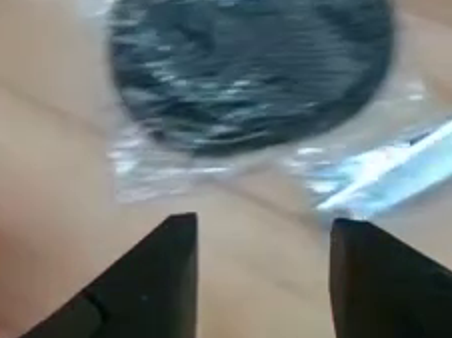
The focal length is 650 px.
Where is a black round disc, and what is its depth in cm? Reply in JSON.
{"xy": [253, 15], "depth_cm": 22.1}
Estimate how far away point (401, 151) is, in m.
0.207
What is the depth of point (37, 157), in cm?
22.2
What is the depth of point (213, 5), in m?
0.223
